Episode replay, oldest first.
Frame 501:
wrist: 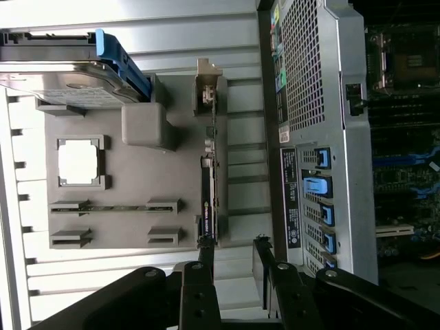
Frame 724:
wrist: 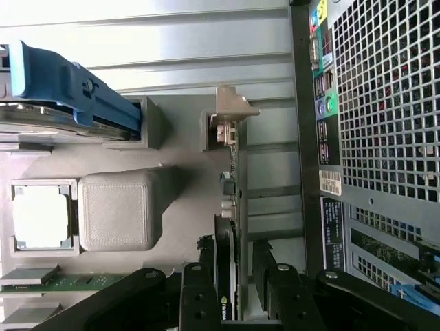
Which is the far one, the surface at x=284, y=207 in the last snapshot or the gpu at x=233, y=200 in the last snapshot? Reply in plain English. It would be the surface at x=284, y=207 in the last snapshot.
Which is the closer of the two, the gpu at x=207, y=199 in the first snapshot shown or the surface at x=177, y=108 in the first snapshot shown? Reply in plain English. The closer one is the gpu at x=207, y=199 in the first snapshot shown.
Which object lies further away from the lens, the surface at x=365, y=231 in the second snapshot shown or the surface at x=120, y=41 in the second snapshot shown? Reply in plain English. The surface at x=120, y=41 in the second snapshot shown, it's more distant.
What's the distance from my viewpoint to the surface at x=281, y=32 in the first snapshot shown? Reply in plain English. The camera is 0.277 m from the surface at x=281, y=32 in the first snapshot shown.
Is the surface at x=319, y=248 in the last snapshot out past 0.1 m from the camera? Yes
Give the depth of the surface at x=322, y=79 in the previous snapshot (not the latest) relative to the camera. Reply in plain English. Close to 0.189 m.
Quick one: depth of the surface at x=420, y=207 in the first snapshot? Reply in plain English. That's 0.322 m.
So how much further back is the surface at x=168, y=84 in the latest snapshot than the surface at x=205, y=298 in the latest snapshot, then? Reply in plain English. Just about 0.157 m.
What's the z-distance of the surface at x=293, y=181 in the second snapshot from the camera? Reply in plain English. Close to 0.247 m.
